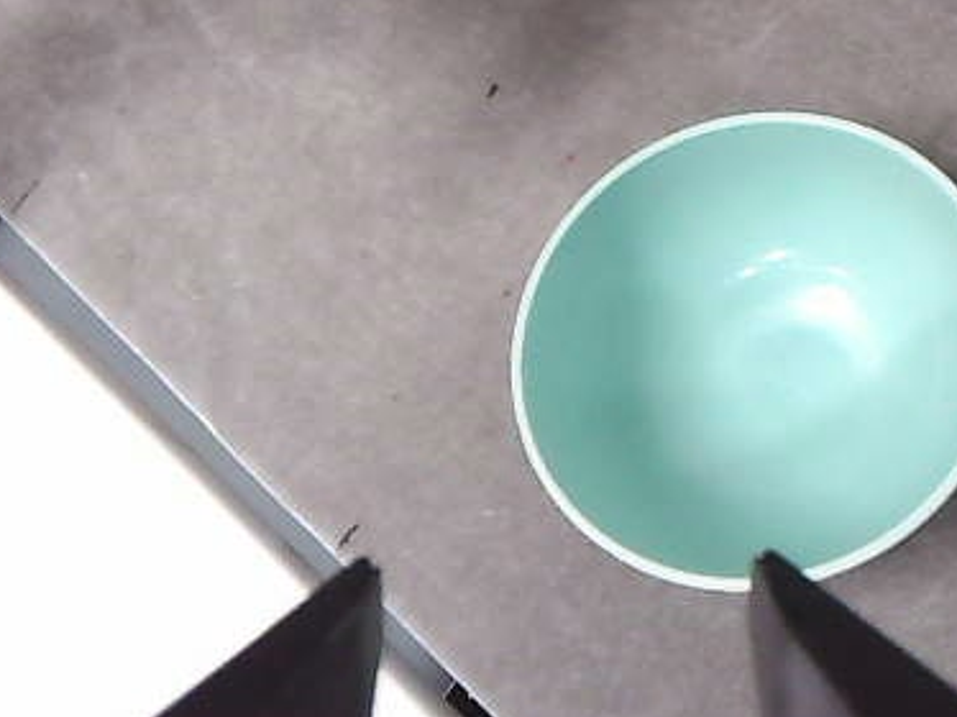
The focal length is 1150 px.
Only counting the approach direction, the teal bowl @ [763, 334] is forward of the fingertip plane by 201 millimeters.
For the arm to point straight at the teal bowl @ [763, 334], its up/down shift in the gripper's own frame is 52 millimeters down.
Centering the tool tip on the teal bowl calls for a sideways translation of 58 millimeters to the right.
